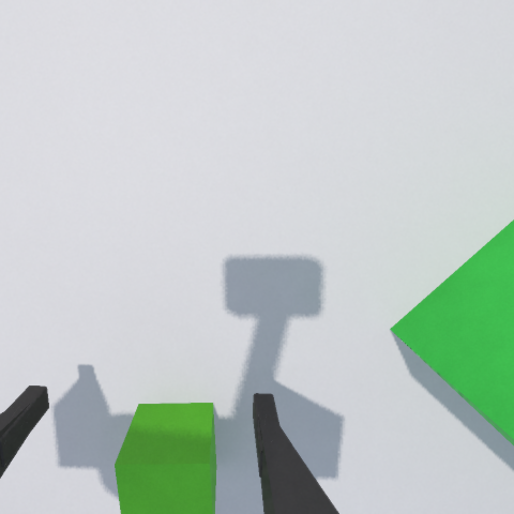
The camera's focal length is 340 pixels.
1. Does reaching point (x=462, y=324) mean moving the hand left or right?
right
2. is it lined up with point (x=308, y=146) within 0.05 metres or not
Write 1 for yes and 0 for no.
0
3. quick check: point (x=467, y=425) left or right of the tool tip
right
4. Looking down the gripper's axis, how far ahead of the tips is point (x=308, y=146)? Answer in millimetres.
40
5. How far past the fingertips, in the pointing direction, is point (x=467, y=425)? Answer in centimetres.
3.8
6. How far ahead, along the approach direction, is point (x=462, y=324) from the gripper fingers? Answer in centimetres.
1.0
